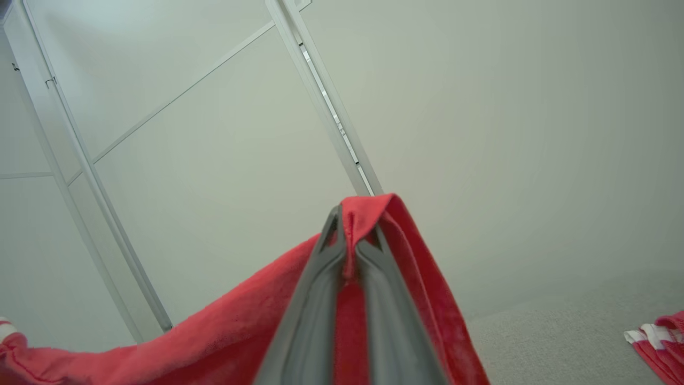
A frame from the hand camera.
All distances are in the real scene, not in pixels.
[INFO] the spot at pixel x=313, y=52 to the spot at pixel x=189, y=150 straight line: 53.6 cm
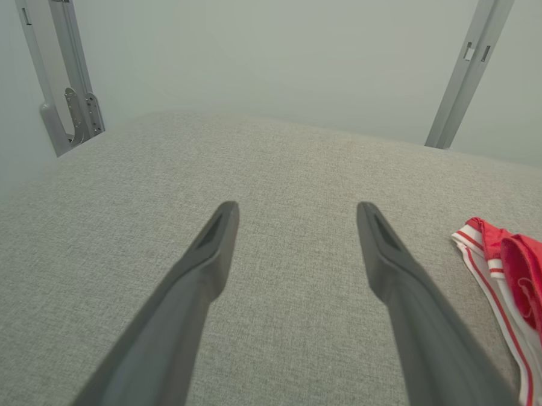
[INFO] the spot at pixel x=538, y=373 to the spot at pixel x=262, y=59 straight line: 75.2 cm
